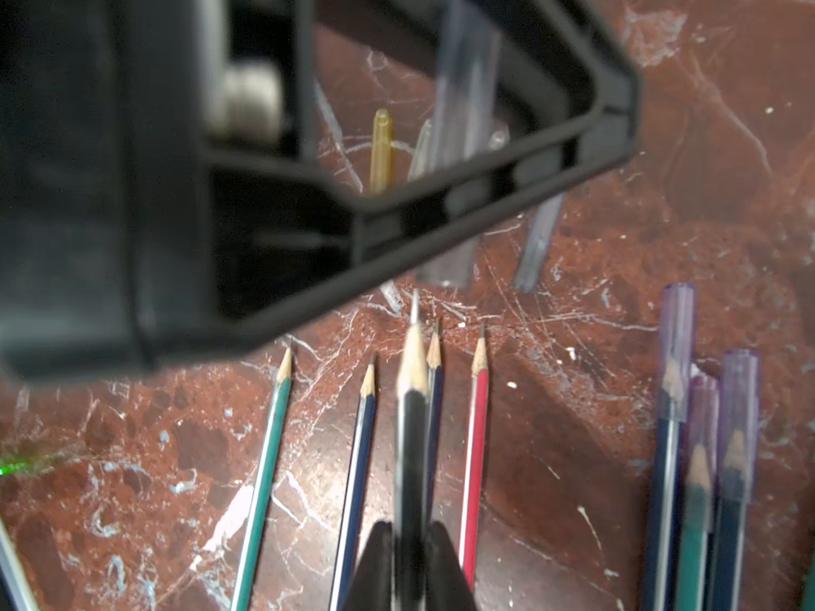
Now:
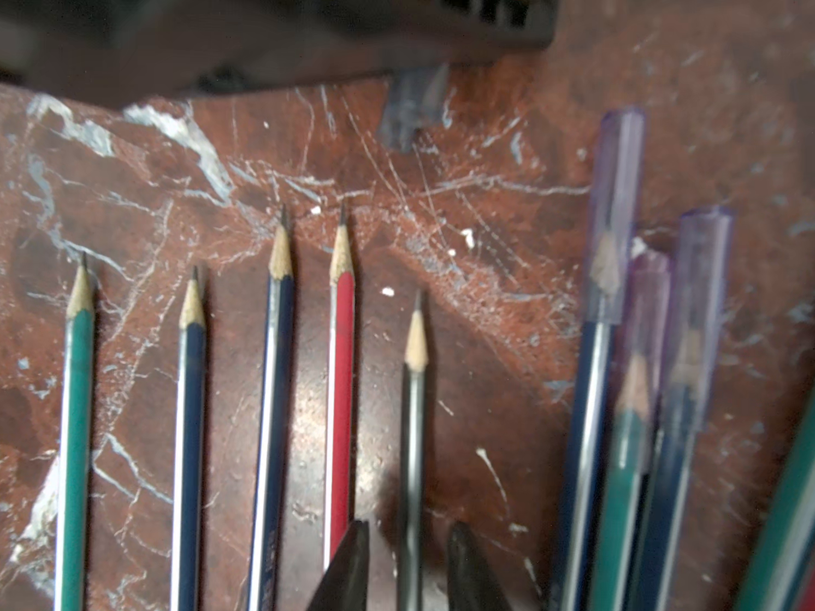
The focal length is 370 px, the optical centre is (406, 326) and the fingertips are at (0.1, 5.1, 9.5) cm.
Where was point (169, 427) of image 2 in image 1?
[338, 470]
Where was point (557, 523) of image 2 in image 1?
[643, 571]
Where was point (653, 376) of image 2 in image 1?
[712, 461]
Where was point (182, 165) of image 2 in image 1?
[367, 287]
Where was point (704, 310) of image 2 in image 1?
[745, 418]
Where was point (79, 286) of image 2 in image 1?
[286, 361]
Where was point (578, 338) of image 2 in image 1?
[654, 430]
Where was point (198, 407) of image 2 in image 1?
[365, 456]
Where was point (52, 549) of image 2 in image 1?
[229, 561]
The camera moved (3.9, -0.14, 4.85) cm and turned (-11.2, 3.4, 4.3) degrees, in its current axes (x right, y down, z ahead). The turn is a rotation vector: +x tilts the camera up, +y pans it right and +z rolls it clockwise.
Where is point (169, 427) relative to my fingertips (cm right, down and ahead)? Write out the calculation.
Same point in image 1: (338, 470)
Lens distortion: small
With the camera's turn undone = (338, 470) rotated by (11.2, -3.4, -4.3) degrees = (327, 398)
Shift in x = 327 − 169 = 158 px
Pixels from centre = 327 − 406 = -79 px
Depth = (focal length × move right − pixels from centre × move ahead) ÷ shift = (370 × 3.9 − (-79) × 4.85) ÷ 158 = (1443 − (-383.15)) ÷ 158 = 1826.15 ÷ 158 = 11.6 cm
Right of the camera ≈ -7.5 cm
Down from the camera ≈ 2.9 cm
Offset = (right, down, depth) − fingertips = (-7.5, 2.9, 11.6) − (0.1, 5.1, 9.5) = (-7.6, -2.2, 2.1) cm
Between the fingers? no
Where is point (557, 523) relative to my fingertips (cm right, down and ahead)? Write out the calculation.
Same point in image 1: (643, 571)
Lens distortion: small, but non-square pixels can throw off triangulation
Depth ≈ 9.6 cm
Right of the camera ≈ 3.9 cm
Down from the camera ≈ 4.8 cm
Offset = (right, down, depth) − fingertips = (3.9, 4.8, 9.6) − (0.1, 5.1, 9.5) = (3.8, -0.3, 0.1) cm
Between the fingers? maybe
